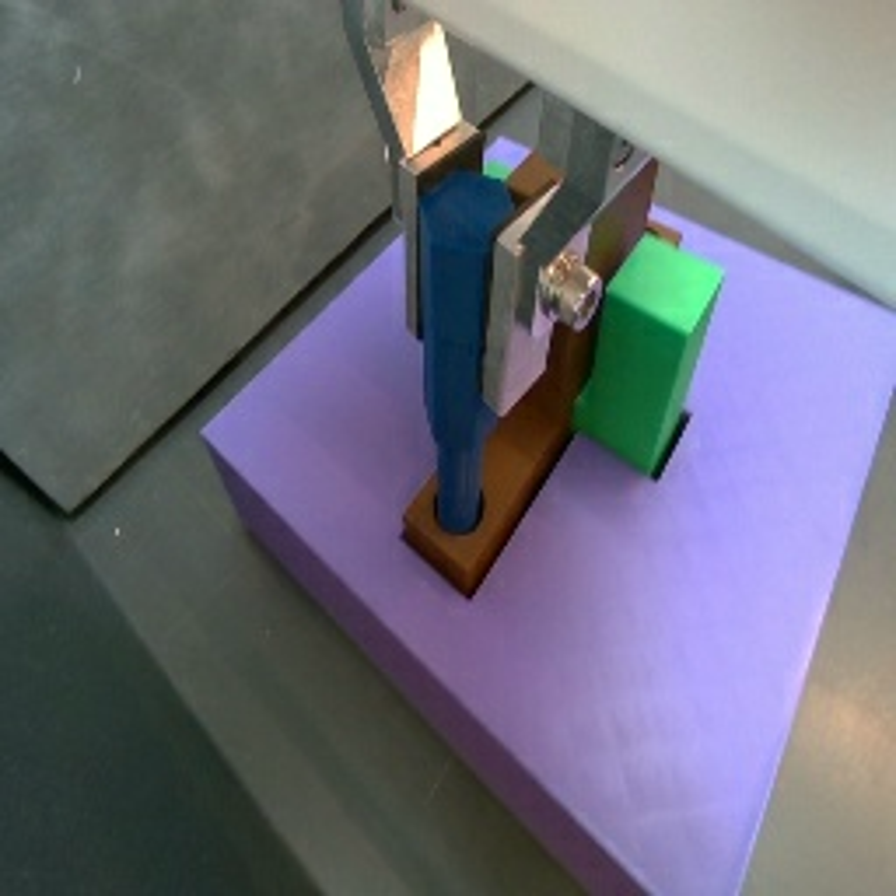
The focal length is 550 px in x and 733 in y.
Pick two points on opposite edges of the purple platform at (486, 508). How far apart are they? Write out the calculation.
Physical size ≈ 24.2 cm
Opposite edges: (212, 425), (825, 612)
Apparent size = √((825 − 212)² + (612 − 425)²) = 641 px
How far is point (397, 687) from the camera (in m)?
0.229
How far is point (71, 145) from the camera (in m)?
0.291
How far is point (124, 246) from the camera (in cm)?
30.3
